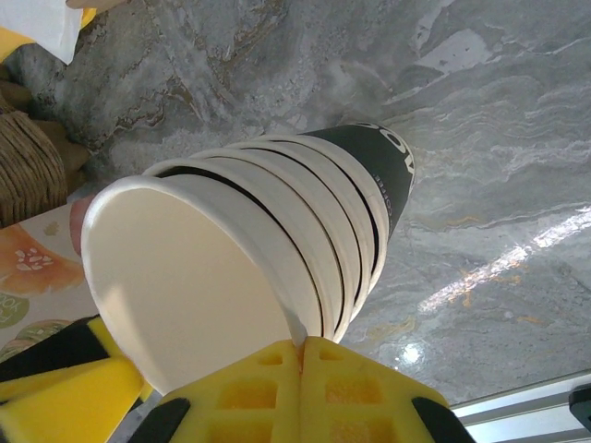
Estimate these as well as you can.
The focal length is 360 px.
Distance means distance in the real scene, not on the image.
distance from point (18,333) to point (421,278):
0.347 meters
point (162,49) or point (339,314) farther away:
point (162,49)
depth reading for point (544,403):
0.257 meters
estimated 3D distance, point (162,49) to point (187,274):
0.243 meters
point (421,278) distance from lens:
0.265 meters
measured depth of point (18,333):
0.316 meters
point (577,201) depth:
0.193 meters
